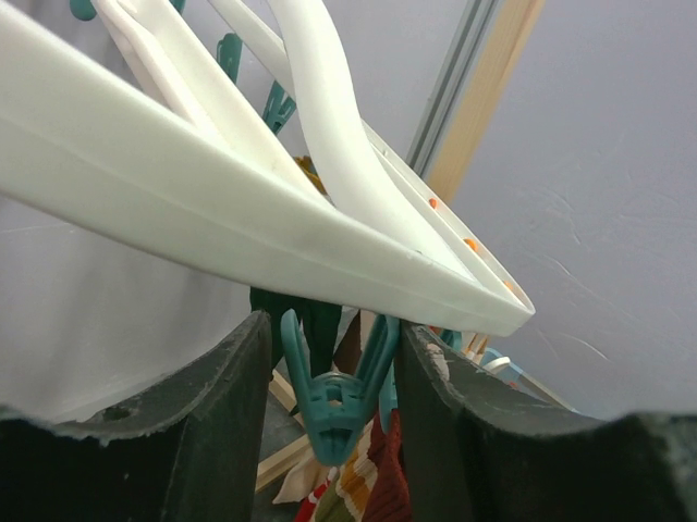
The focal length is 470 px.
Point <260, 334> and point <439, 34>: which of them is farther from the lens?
point <439, 34>

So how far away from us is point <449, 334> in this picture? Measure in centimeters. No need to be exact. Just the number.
15

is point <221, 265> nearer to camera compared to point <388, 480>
Yep.

